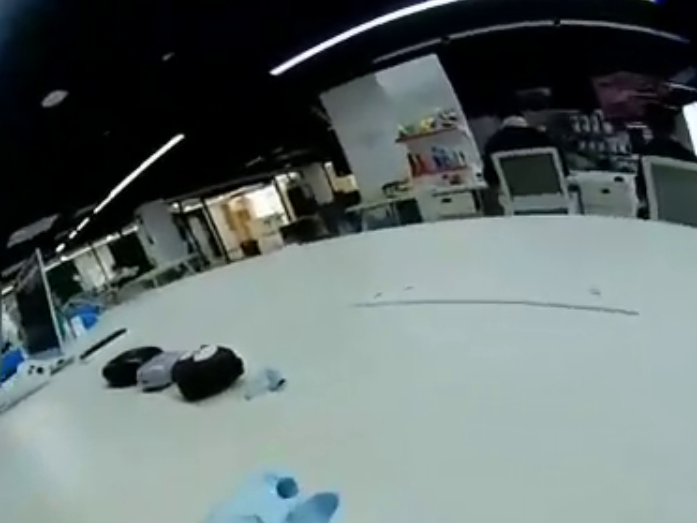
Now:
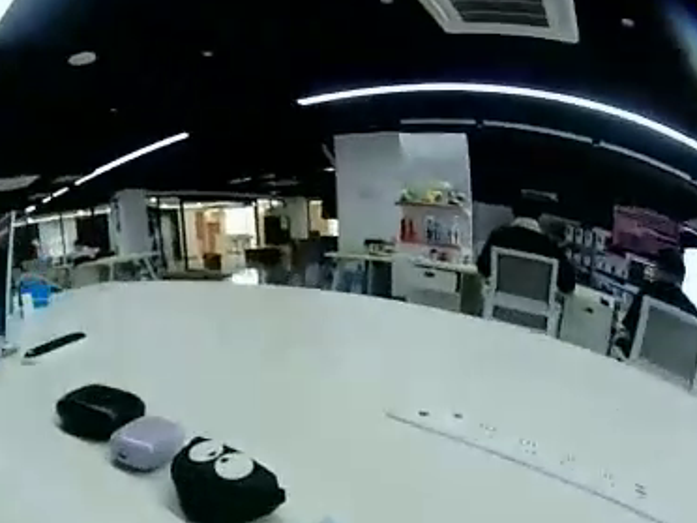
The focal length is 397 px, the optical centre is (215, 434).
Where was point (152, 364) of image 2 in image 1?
[177, 330]
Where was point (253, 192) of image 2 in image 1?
[268, 170]
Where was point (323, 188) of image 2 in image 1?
[332, 148]
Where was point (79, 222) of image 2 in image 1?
[112, 247]
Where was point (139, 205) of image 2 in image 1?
[163, 214]
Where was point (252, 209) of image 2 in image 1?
[273, 187]
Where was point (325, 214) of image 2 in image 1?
[339, 172]
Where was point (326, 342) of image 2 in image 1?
[318, 273]
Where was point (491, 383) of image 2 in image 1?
[456, 259]
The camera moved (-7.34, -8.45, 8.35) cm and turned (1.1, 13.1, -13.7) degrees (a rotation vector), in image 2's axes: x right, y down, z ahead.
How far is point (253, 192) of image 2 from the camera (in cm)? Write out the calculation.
Same point in image 1: (268, 170)
Lens distortion: too large to triangulate
Estimated depth ≈ 476.2 cm
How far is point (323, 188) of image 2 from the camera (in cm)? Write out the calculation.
Same point in image 1: (332, 148)
Lens distortion: too large to triangulate
Estimated depth ≈ 462.5 cm
